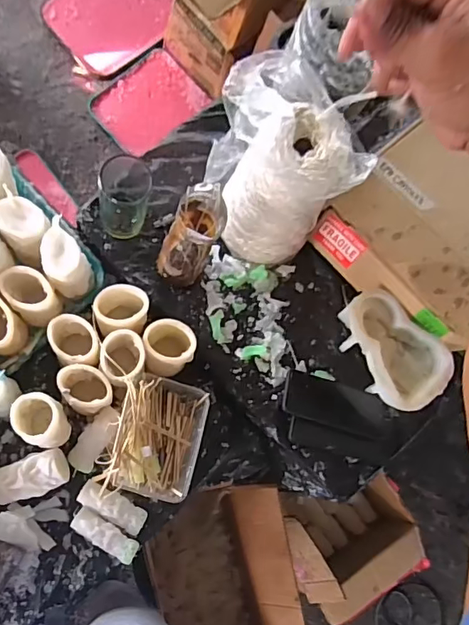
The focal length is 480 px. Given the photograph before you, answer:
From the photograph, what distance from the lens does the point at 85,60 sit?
165.6 cm

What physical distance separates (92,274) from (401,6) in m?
0.511

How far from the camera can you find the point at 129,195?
0.764 metres

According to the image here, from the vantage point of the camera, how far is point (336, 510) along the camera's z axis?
1341mm

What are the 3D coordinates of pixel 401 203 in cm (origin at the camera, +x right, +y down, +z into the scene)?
(19.6, -11.7, 69.8)

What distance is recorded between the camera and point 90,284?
0.738 meters

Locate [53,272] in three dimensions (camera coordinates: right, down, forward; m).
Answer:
(-0.253, -0.047, 0.655)

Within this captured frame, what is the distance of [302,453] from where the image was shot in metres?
0.702

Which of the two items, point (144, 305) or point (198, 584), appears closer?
point (144, 305)

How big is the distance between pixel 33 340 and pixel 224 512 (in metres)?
0.514

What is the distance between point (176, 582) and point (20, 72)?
1568 millimetres

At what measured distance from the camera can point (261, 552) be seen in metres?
0.761

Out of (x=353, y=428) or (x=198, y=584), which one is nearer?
(x=353, y=428)

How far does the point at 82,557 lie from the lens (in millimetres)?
607

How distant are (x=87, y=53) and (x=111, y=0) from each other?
0.190 m

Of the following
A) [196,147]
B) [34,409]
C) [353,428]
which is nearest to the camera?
[34,409]

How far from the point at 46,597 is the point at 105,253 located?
1.698ft

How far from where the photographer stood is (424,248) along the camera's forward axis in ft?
2.240

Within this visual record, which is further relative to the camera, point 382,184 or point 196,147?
point 196,147

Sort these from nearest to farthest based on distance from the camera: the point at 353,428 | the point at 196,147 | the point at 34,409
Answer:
1. the point at 34,409
2. the point at 353,428
3. the point at 196,147

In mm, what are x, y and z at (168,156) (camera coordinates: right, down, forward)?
(-115, -223, 817)

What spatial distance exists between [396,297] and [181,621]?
28.17 inches

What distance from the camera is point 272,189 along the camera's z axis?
2.202ft
